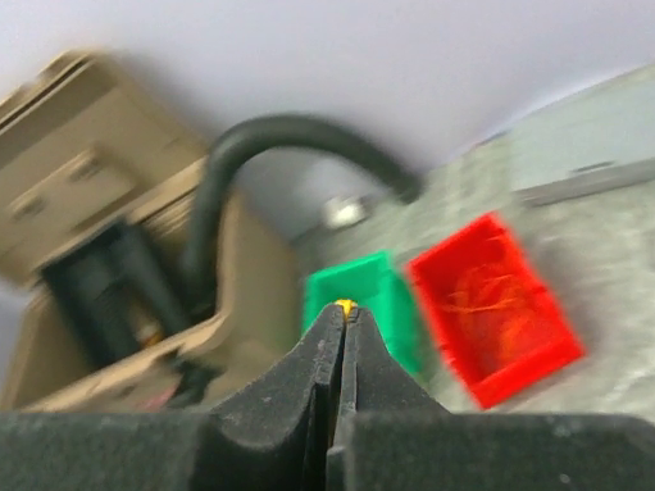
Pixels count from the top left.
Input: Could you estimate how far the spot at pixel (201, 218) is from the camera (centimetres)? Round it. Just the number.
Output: 76
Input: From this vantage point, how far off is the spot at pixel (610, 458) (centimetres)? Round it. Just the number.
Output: 3
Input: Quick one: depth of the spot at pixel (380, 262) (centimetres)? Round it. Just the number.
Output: 68
